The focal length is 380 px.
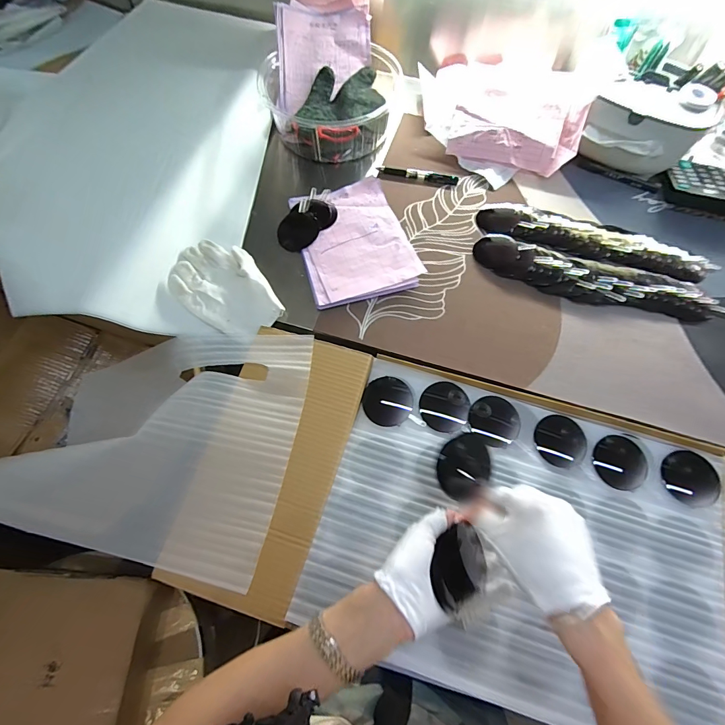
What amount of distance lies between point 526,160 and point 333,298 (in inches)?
16.38

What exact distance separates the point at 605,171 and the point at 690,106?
4.92 inches

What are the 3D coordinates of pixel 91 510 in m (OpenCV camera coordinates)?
(-0.304, 0.166, 0.422)

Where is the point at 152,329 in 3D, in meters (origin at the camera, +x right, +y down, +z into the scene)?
(-0.282, -0.045, 0.506)

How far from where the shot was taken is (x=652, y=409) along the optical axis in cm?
46.5

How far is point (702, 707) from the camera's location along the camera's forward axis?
37.5 centimetres

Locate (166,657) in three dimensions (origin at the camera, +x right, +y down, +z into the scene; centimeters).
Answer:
(-37.2, 55.8, 71.2)

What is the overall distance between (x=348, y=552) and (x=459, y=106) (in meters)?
0.708

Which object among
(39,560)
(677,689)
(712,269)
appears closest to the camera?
(677,689)

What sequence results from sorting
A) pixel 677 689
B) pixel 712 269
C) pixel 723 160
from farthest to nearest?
pixel 723 160 → pixel 712 269 → pixel 677 689

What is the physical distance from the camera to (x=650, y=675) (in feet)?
1.269

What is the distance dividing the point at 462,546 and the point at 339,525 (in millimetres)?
139

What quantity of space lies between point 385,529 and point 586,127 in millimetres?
675

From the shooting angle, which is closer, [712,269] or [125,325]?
[125,325]

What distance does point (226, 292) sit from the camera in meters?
0.530

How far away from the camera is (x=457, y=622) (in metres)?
0.350

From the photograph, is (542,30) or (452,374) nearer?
(452,374)

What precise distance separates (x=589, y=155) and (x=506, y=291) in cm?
29.6

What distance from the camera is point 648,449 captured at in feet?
1.531

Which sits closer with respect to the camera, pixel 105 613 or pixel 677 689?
pixel 677 689

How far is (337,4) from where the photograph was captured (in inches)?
25.71

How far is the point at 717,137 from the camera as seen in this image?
0.654m

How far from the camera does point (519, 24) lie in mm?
730
